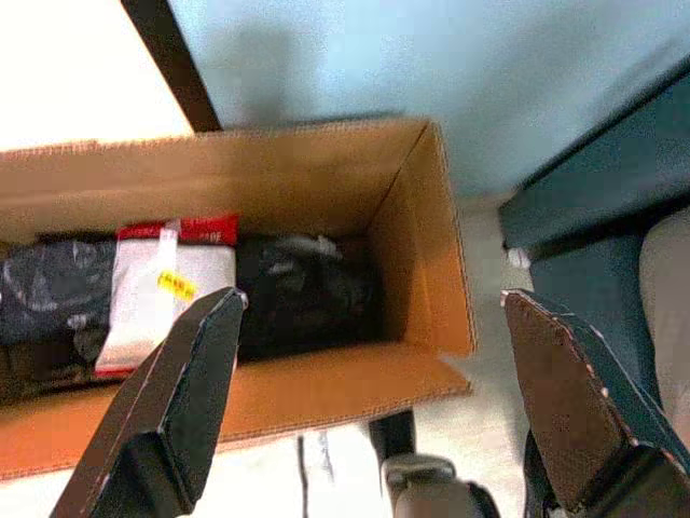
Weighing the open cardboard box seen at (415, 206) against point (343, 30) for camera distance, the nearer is point (343, 30).
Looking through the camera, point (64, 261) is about 493 millimetres away.
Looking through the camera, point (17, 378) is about 504 millimetres away.
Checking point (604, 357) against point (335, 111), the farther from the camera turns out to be point (335, 111).
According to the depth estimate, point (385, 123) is 348 millimetres from the camera.
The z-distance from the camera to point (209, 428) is 83 millimetres.
